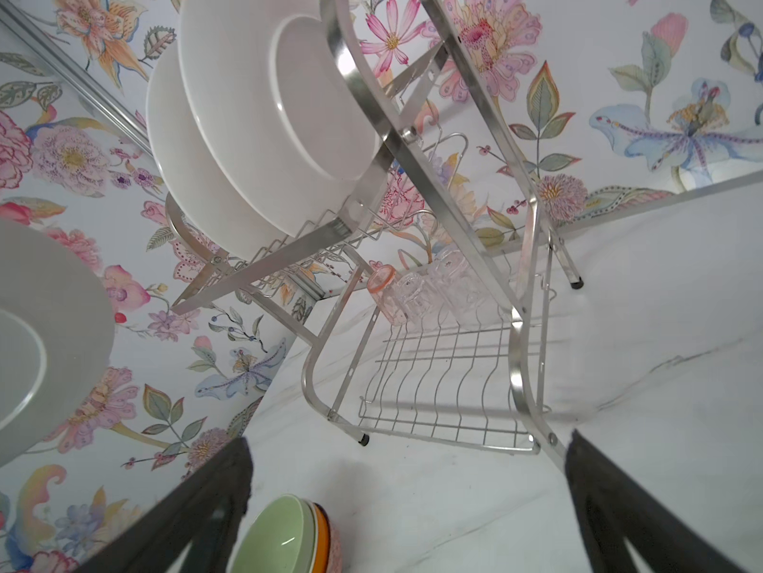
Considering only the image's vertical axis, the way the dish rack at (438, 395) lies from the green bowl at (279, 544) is up.
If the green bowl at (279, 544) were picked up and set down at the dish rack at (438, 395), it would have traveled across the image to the right.
